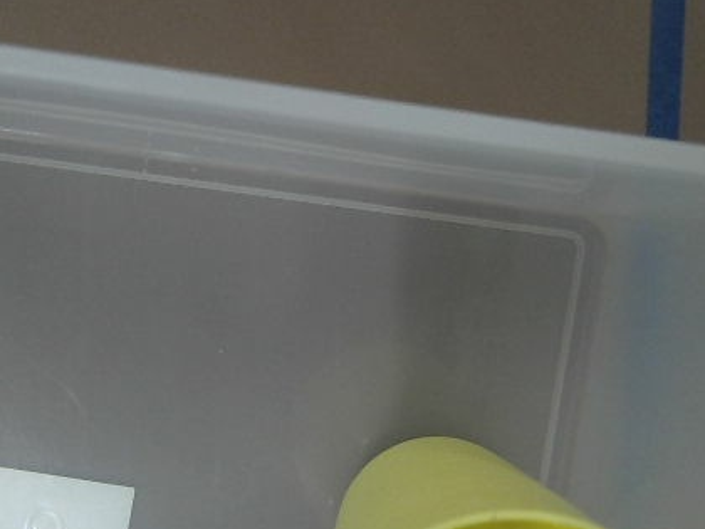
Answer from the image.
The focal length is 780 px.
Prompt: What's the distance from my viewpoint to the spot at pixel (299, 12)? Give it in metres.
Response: Its depth is about 0.216 m.

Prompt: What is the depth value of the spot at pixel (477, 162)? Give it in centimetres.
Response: I'd say 22.4 cm.

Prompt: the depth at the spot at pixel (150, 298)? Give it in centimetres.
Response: About 21.7 cm.

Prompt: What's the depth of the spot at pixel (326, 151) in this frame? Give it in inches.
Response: Approximately 8.6 in.

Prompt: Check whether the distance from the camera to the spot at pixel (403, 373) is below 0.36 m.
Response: Yep

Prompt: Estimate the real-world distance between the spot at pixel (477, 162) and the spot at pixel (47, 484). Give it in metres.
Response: I get 0.153 m.

